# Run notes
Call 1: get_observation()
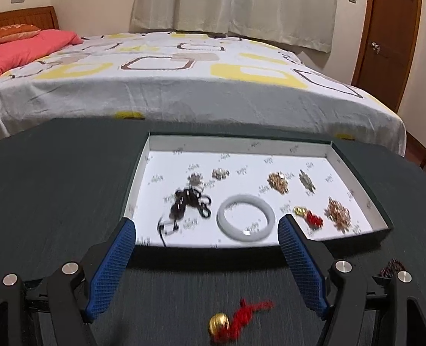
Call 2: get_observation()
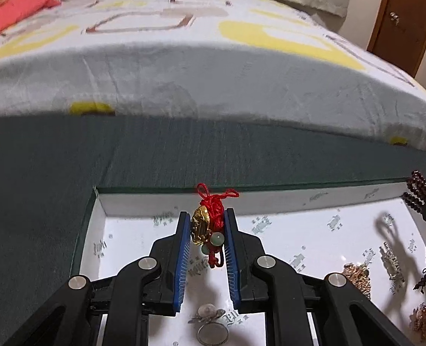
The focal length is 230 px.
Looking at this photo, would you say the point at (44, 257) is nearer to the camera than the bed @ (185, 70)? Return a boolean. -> True
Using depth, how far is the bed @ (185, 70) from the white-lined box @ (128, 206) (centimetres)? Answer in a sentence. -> It comes to 20.9 cm.
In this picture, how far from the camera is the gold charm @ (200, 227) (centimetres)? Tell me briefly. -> Roughly 12.3 cm from the viewpoint.
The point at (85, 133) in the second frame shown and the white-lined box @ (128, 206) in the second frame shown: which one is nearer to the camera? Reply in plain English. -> The white-lined box @ (128, 206) in the second frame shown, it seems.
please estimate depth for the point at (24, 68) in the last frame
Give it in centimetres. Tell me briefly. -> About 26.5 cm from the camera.
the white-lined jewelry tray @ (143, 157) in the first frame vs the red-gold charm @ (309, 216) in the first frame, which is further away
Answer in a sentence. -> The white-lined jewelry tray is farther.
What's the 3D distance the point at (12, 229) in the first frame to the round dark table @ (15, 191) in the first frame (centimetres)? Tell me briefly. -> Best guess: 8.3 cm.
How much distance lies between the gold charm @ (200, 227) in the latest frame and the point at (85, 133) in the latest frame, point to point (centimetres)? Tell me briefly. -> About 22.5 cm apart.
